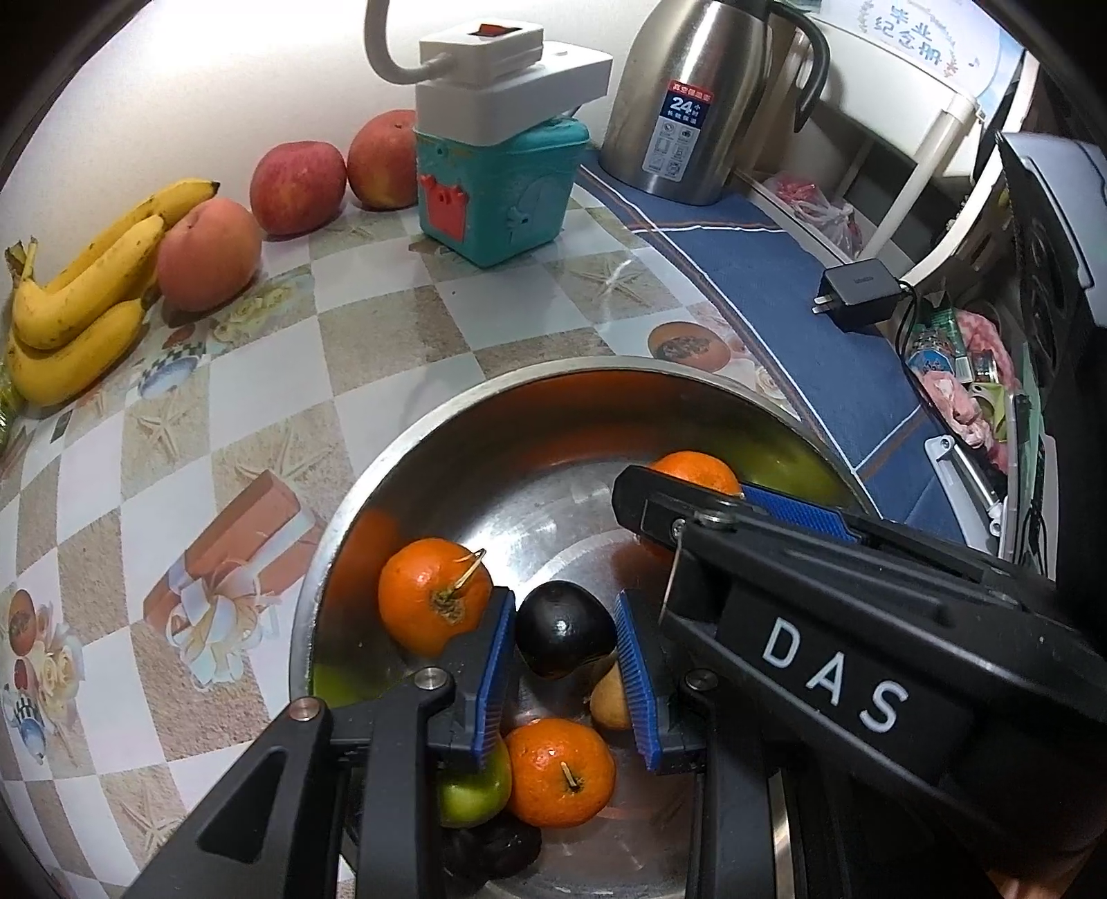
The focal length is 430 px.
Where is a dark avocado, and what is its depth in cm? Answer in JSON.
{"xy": [564, 622], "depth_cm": 11.2}
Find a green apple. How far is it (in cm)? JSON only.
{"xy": [474, 789], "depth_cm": 7.7}
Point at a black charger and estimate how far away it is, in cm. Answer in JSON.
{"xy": [862, 294], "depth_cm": 24.3}
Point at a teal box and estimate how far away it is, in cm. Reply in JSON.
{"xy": [499, 201], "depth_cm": 18.0}
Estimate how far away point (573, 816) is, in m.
0.09
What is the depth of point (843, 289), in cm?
24.9
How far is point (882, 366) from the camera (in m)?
0.27
